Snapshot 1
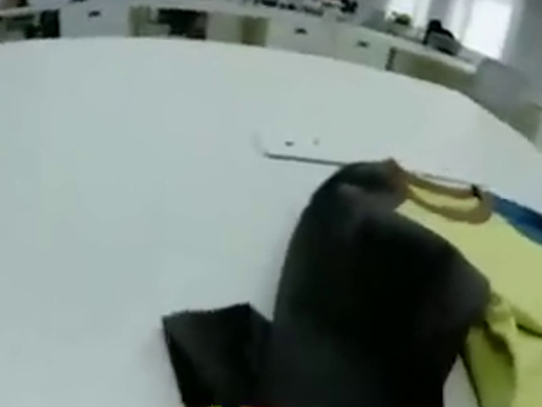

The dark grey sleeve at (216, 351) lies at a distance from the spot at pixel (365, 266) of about 8.7 centimeters.
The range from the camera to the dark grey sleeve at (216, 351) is 14.4 centimeters.
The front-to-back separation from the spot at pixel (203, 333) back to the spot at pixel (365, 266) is 3.4 centimeters.
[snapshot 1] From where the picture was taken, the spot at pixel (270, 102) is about 48.3 centimeters away.
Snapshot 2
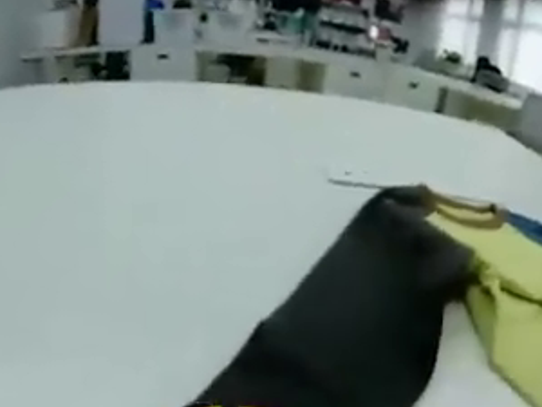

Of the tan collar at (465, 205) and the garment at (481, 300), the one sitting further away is the tan collar.
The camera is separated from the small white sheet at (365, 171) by 51.9 centimeters.
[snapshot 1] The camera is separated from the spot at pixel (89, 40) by 73.7 centimeters.
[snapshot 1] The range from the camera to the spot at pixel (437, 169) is 41.6 centimeters.
